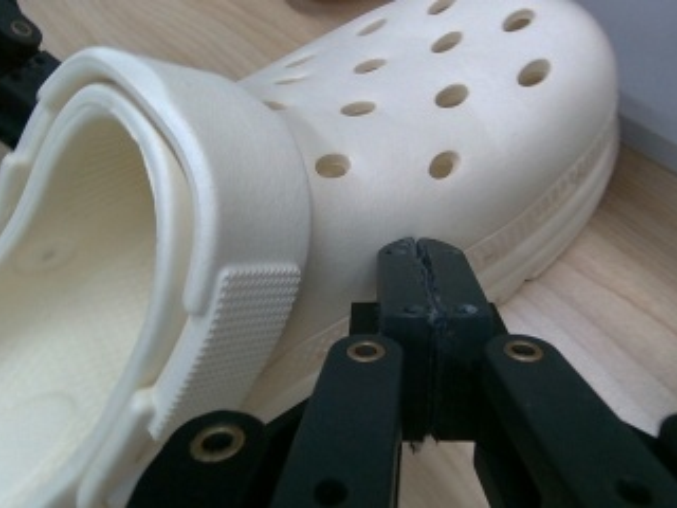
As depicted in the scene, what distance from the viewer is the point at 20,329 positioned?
142 mm

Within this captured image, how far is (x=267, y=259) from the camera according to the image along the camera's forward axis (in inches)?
3.58

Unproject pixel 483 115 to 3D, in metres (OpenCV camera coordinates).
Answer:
(0.033, -0.032, 0.102)

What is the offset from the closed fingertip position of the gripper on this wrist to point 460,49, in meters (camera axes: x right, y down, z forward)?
(0.014, -0.061, 0.010)

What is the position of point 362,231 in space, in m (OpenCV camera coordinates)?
(0.005, -0.004, 0.092)

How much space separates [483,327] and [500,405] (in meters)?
0.014

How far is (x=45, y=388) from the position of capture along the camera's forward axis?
14.1cm

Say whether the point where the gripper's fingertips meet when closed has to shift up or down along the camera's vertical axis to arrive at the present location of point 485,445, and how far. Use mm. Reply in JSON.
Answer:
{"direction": "down", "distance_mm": 26}

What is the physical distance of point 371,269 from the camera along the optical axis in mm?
97

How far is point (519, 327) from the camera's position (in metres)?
0.147

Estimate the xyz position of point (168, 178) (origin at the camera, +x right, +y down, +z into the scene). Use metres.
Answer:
(-0.030, -0.014, 0.086)

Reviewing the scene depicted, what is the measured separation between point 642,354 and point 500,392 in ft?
0.325

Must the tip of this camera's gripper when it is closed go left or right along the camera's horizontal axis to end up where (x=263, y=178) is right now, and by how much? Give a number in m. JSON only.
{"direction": "left", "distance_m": 0.033}

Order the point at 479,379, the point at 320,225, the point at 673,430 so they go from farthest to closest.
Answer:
1. the point at 320,225
2. the point at 479,379
3. the point at 673,430

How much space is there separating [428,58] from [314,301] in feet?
0.240

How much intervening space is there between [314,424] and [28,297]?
12.0cm

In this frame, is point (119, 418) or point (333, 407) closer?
point (333, 407)

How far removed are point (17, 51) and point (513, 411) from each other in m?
0.172

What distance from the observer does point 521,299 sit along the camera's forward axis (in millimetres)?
151

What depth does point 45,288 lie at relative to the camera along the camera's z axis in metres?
0.141

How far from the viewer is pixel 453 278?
0.085 meters

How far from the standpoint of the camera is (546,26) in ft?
0.381

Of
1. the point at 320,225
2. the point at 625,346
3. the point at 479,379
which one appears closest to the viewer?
the point at 479,379

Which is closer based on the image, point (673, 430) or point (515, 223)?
point (673, 430)

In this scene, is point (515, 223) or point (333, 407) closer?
point (333, 407)

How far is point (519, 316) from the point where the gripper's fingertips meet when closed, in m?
0.057
